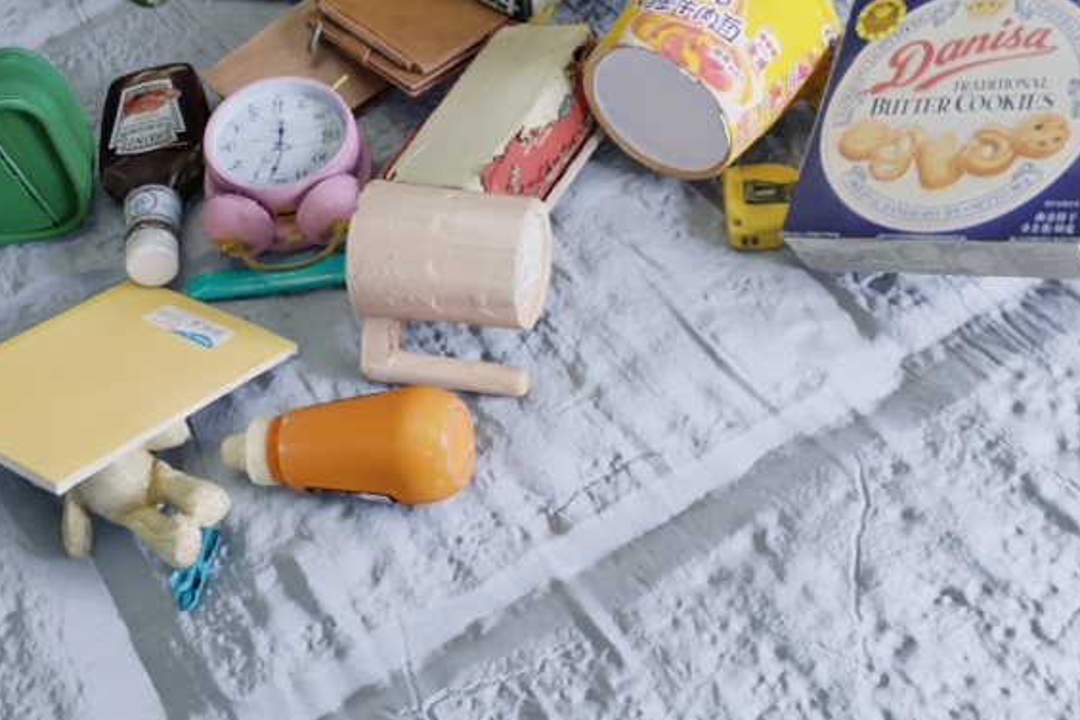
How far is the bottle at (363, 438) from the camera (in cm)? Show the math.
Opposite edges: (221, 446), (475, 446)
True span ≈ 14.7 cm
Span in pixels = 475 − 221 = 254 px
Focal length ≈ 1750 px
Depth = focal length × true span ÷ span in pixels = 1750 × 14.7 ÷ 254 = 101.3 cm
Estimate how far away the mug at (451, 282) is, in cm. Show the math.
Opposite edges: (448, 188), (449, 390)
True span ≈ 12.1 cm
Span in pixels = √((449 − 448)² + (390 − 188)²) = 202 px
Depth = focal length × true span ÷ span in pixels = 1750 × 12.1 ÷ 202 = 104.8 cm
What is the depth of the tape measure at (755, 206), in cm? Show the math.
Opposite edges: (759, 163), (759, 250)
True span ≈ 5.4 cm
Span in pixels = 250 − 163 = 87 px
Depth = focal length × true span ÷ span in pixels = 1750 × 5.4 ÷ 87 = 108.6 cm
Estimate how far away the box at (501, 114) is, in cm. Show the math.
Opposite edges: (392, 160), (587, 159)
True span ≈ 12.6 cm
Span in pixels = √((587 − 392)² + (160 − 159)²) = 195 px
Depth = focal length × true span ÷ span in pixels = 1750 × 12.6 ÷ 195 = 113.1 cm
